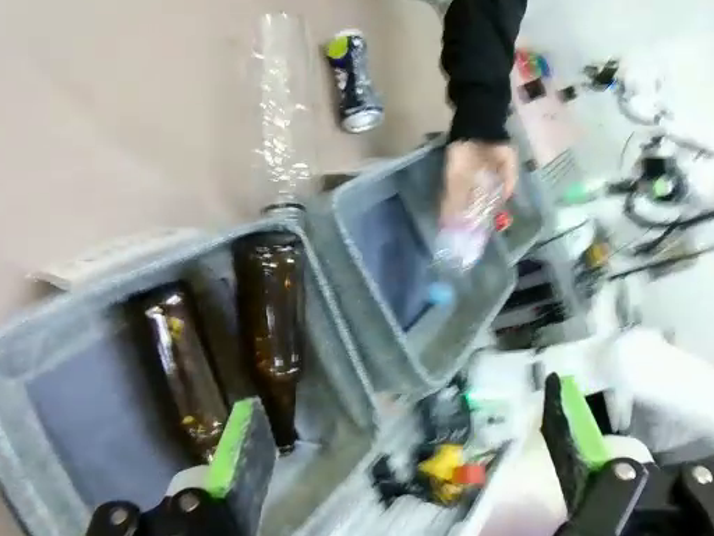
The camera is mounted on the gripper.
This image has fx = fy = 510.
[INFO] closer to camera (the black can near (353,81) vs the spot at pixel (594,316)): the black can near (353,81)
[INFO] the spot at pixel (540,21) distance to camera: 3.33 meters
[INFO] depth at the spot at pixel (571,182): 2.45 meters
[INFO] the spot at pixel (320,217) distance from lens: 0.46 meters
